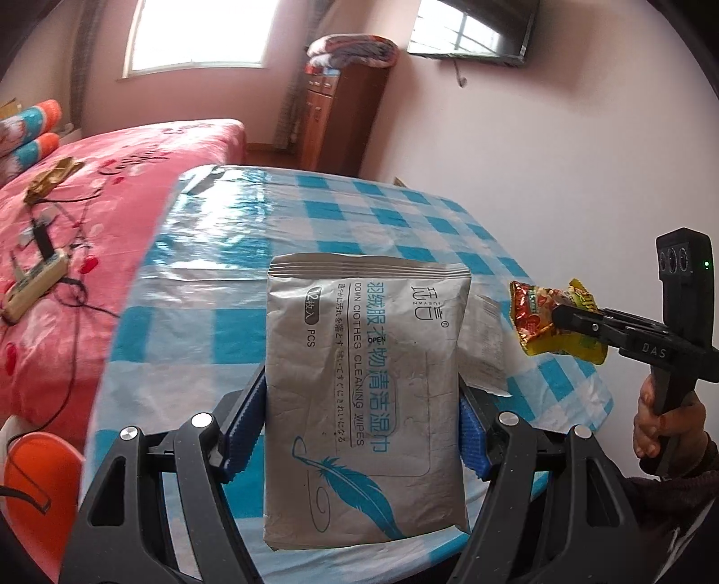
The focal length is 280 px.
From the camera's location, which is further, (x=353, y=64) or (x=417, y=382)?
(x=353, y=64)

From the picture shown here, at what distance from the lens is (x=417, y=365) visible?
98 mm

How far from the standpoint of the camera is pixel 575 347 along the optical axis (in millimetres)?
167

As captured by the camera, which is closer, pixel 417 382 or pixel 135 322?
pixel 417 382

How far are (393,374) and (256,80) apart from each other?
279.5 centimetres

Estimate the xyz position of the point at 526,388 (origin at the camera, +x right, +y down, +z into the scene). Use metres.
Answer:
(0.187, 0.103, 0.246)

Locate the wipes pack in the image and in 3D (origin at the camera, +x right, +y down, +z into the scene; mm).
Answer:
(364,404), at (3, 39, 93)

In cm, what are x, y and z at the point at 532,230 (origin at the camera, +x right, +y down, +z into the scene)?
(51.8, -18.5, 67.0)

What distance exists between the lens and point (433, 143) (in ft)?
3.406

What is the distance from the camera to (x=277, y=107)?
2.104 meters

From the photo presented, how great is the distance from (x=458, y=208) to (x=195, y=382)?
62.7 cm

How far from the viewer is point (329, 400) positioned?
0.306ft

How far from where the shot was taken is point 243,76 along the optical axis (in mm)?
1766

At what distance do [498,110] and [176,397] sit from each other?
1074 millimetres

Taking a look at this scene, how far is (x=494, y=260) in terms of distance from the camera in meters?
0.452

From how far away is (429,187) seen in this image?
110.6 cm

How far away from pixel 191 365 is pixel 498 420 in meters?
0.193

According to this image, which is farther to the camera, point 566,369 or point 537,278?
point 537,278
